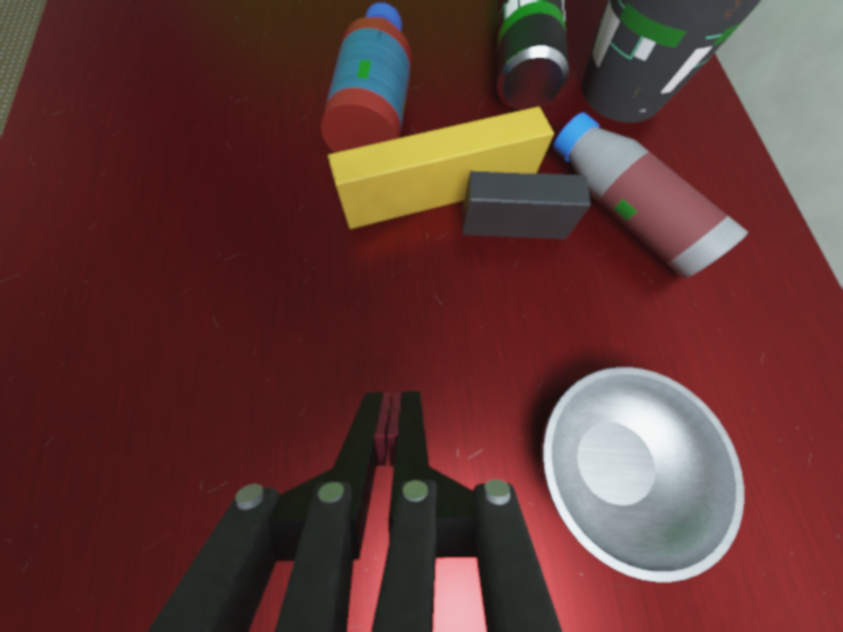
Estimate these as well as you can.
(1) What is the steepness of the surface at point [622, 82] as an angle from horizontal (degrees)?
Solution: 82
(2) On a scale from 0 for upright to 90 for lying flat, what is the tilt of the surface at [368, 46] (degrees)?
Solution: 88
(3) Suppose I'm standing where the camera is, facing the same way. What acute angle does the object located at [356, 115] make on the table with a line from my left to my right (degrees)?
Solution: 84
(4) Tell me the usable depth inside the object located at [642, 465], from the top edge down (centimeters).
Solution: 2.6
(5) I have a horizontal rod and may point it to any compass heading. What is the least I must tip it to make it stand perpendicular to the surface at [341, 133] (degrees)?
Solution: 0
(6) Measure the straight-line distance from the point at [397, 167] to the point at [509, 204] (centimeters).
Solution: 7.4
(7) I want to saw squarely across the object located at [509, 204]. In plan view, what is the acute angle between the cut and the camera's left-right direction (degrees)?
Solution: 90
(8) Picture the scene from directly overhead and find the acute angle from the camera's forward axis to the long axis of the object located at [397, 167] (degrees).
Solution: 71
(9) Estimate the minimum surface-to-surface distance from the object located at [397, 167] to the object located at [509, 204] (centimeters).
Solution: 0.6
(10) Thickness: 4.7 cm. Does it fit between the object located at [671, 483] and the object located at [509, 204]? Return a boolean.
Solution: True
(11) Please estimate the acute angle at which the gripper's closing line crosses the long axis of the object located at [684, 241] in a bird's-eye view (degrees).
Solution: 53
